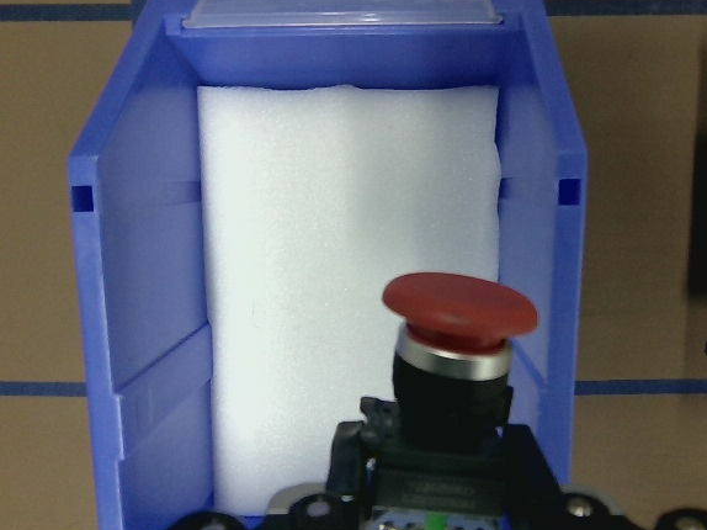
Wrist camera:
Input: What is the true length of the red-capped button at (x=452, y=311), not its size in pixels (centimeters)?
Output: Approx. 3.7 cm
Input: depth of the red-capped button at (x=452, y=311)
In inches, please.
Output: Approx. 5.2 in
